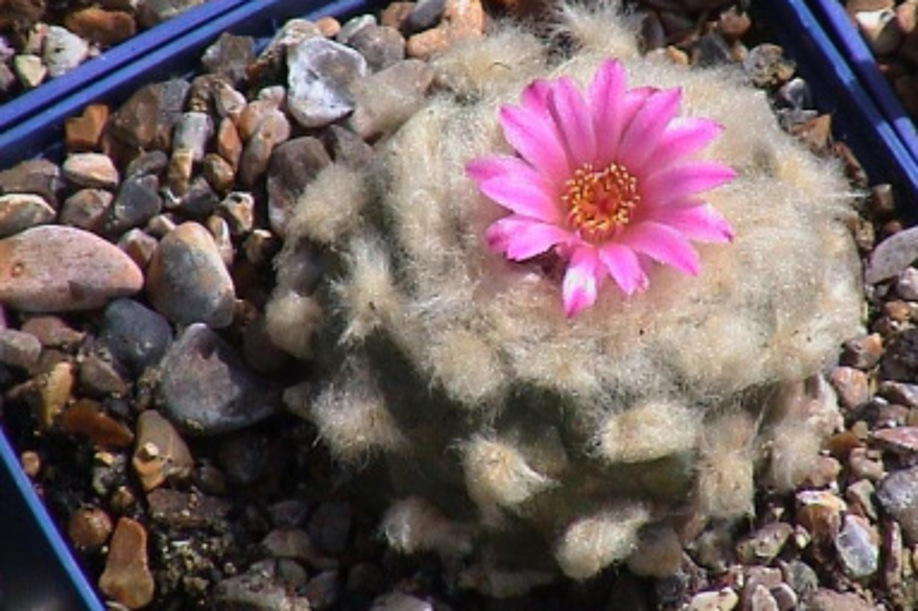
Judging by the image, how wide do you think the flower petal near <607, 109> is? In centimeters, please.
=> Approximately 0.3 centimeters.
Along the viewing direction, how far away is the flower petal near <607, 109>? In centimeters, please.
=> Approximately 25.9 centimeters.
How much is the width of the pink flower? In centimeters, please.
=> Approximately 2.7 centimeters.
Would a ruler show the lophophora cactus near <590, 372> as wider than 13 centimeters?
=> No.
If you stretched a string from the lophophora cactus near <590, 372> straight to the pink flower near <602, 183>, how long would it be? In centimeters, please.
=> Approximately 2.2 centimeters.
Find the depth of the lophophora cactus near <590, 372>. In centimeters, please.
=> Approximately 25.2 centimeters.
